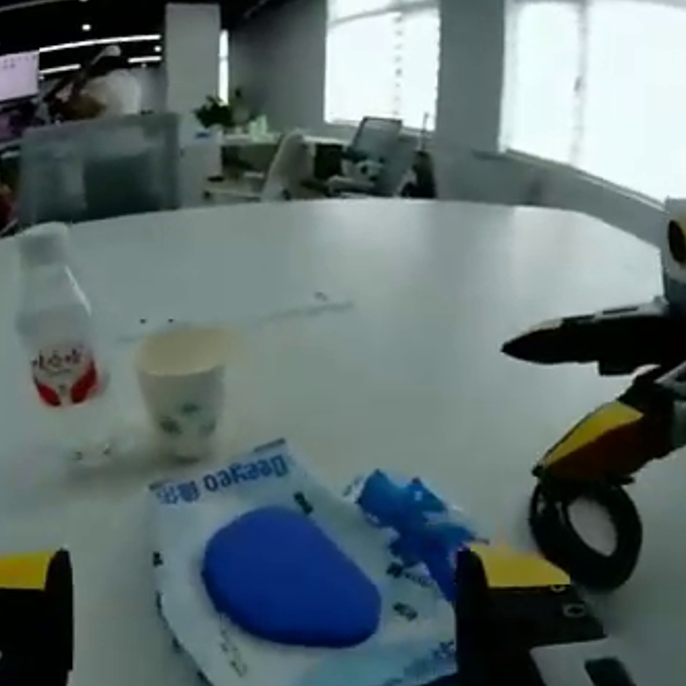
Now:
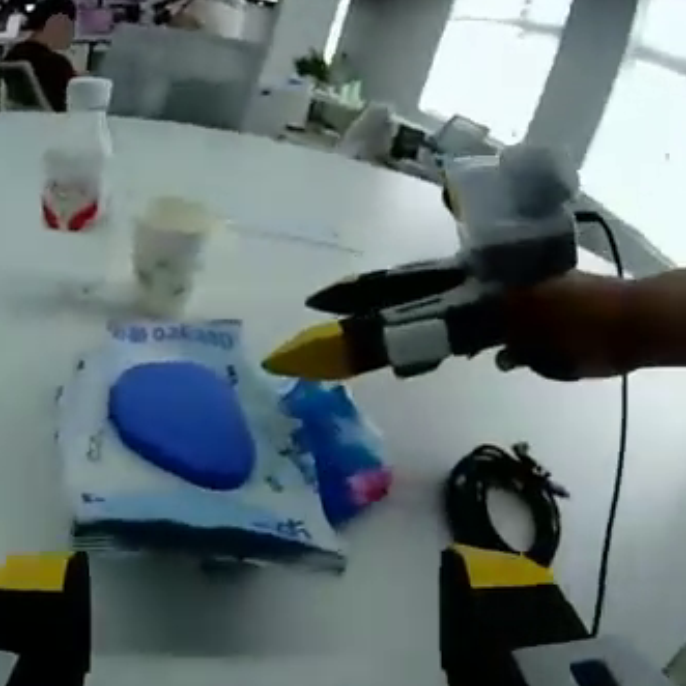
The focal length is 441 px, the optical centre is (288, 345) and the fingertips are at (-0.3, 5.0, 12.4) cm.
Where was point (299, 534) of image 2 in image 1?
[454, 654]
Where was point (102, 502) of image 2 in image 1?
out of view
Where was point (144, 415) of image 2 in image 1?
[256, 595]
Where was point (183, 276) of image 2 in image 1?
[209, 411]
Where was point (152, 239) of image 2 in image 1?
[169, 385]
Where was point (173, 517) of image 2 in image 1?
out of view
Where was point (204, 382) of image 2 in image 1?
[284, 525]
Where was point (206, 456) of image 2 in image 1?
[339, 615]
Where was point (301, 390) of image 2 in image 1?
[374, 494]
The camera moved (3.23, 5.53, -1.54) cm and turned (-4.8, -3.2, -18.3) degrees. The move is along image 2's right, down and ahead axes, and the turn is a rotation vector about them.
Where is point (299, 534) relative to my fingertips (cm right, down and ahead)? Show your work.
In image 1: (454, 654)
Lens distortion: too large to triangulate
Depth by eye ~ 16.8 cm
Right of the camera ~ 0.4 cm
Down from the camera ~ 7.7 cm
Offset = (right, down, depth) - fingertips = (0.4, 7.7, 16.8) - (-0.3, 5.0, 12.4) = (0.7, 2.7, 4.4) cm
Between the fingers? no
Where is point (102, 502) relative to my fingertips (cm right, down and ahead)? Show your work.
In image 1: out of view, so can't triangulate
Depth by eye ~ 14.7 cm
Right of the camera ~ -7.0 cm
Down from the camera ~ 5.9 cm
Offset = (right, down, depth) - fingertips = (-7.0, 5.9, 14.7) - (-0.3, 5.0, 12.4) = (-6.7, 0.9, 2.3) cm
Between the fingers? no
